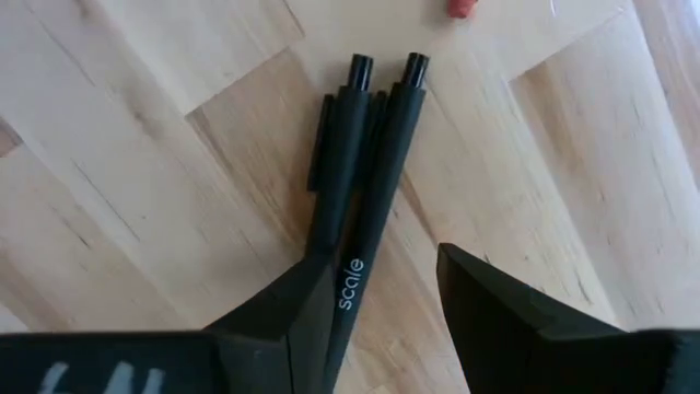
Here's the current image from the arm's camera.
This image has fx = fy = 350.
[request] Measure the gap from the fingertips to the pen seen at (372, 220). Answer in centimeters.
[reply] 1.3 centimeters.
